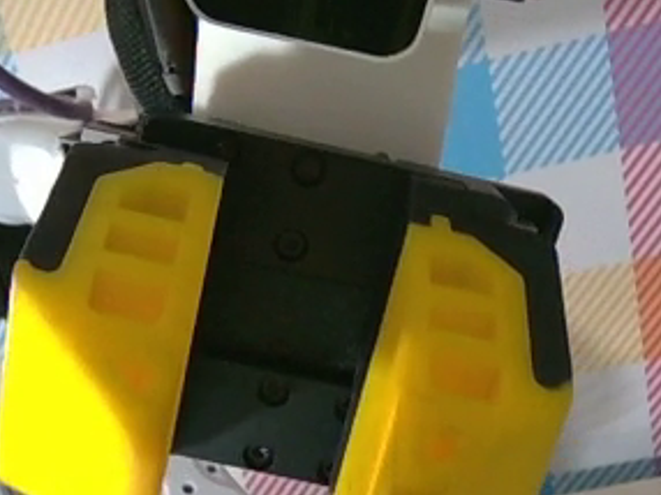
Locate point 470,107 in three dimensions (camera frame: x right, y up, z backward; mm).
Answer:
(104, 103, -710)

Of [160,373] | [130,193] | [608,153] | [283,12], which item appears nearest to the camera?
[160,373]

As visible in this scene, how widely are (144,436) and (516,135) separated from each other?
64.0cm

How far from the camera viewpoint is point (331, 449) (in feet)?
0.594

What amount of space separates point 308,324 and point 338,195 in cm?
2.6

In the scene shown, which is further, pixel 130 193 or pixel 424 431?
pixel 130 193

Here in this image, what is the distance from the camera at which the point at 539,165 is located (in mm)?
720

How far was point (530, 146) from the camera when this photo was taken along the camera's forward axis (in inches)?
28.24

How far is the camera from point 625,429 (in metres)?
0.768

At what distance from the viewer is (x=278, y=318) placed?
0.177 meters

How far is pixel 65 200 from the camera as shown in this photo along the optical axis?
138mm

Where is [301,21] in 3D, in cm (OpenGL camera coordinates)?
(-0.5, 3.9, -16.5)

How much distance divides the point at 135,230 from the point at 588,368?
26.49 inches

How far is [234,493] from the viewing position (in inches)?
17.77

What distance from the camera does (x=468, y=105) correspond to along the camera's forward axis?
0.710 meters

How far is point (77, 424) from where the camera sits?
109 mm

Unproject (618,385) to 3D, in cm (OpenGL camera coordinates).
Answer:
(23.7, -11.5, -76.0)

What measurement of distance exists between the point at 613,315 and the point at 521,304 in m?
0.636

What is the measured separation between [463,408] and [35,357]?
0.056 metres

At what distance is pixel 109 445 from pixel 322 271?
0.250 feet

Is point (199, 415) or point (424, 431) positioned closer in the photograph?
point (424, 431)

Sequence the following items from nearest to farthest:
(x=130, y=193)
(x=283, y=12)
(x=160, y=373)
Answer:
(x=160, y=373) < (x=130, y=193) < (x=283, y=12)

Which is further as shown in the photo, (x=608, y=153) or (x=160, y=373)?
(x=608, y=153)
